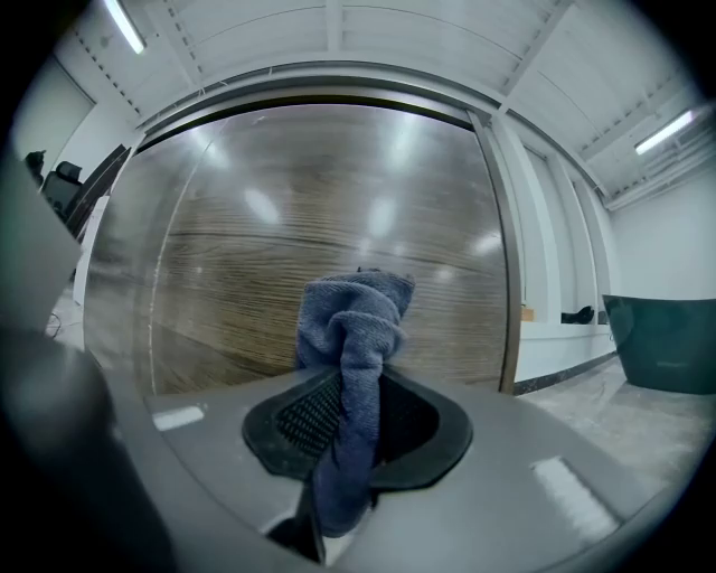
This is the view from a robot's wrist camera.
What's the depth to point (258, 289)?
That's 122 millimetres.

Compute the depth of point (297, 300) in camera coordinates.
Looks like 123 millimetres.

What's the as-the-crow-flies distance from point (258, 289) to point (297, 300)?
Looks like 34 millimetres.

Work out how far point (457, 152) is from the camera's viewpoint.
Around 153 millimetres.

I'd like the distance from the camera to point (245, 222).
Somewhere near 130 millimetres.

